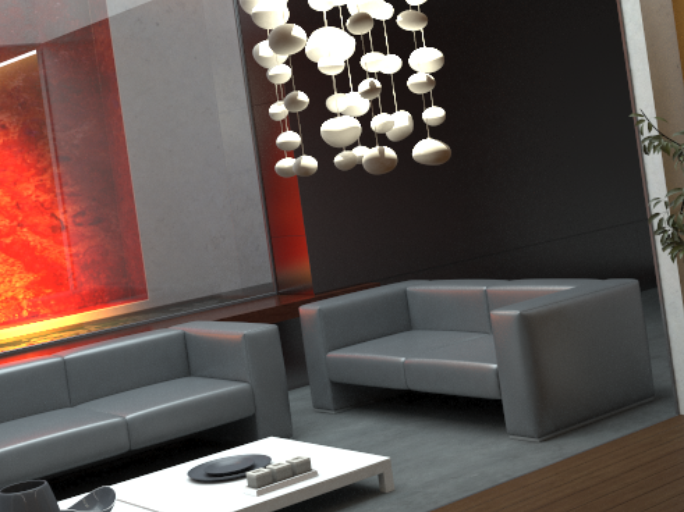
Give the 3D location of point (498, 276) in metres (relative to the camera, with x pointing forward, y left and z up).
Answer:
(9.72, -1.23, -0.16)

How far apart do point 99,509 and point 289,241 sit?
3.67 metres

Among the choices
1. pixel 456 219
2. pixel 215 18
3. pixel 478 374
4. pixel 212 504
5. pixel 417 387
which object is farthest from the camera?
pixel 456 219

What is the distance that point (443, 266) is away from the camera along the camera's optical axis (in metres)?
9.39

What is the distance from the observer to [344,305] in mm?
7615

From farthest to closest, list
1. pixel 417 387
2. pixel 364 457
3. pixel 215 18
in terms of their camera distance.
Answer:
pixel 215 18 → pixel 417 387 → pixel 364 457

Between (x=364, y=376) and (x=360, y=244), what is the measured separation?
6.15ft

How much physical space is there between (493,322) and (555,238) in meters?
3.98

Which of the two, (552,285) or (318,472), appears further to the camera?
(552,285)

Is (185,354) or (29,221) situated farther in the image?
(29,221)

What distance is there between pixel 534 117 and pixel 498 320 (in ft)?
13.5

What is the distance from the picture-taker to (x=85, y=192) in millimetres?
8209

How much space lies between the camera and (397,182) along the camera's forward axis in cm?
914

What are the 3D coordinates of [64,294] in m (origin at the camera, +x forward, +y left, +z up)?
(8.12, 1.79, -0.24)

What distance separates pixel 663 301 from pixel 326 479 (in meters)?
1.97

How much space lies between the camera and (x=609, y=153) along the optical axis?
34.4 feet

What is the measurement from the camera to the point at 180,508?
5400 millimetres

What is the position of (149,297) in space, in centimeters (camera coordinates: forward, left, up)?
(847, 130, -27)

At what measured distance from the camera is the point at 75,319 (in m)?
8.17

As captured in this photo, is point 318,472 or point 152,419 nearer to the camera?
point 318,472

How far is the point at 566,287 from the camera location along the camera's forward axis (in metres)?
6.76

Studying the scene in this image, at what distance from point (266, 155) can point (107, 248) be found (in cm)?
135

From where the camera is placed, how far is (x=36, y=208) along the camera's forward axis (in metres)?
8.02
